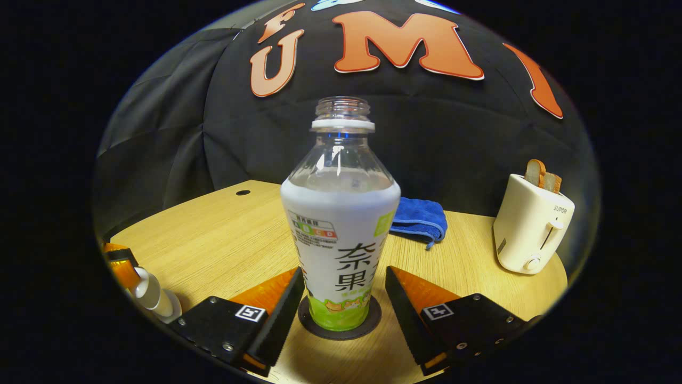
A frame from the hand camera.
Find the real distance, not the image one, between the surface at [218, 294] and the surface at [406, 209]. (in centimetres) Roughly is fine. Estimated: 38 centimetres.
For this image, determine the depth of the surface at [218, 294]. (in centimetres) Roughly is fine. Depth: 14 centimetres.
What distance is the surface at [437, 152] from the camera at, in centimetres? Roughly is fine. Around 36 centimetres.
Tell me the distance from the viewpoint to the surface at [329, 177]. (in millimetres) The camera is 68 millimetres from the surface at [329, 177].
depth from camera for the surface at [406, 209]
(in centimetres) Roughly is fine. Around 34 centimetres.
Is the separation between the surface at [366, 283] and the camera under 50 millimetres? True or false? False
